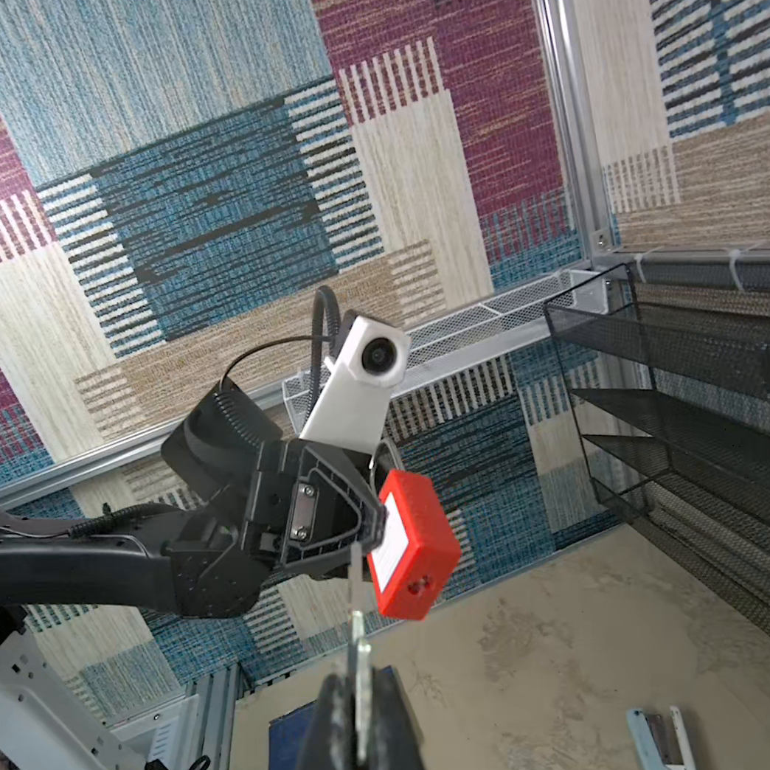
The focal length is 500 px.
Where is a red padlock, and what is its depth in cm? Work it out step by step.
Pixel: (412, 558)
Opposite edges: (404, 618), (428, 478)
Apparent span = sqrt((428 - 404)^2 + (618 - 478)^2) = 142 px
Actual span: about 5.6 cm
Distance = focal length * actual span / apparent span = 500 * 5.6 / 142 = 19.7 cm
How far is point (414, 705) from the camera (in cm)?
64.2
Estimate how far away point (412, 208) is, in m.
0.688
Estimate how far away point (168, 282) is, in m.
0.664
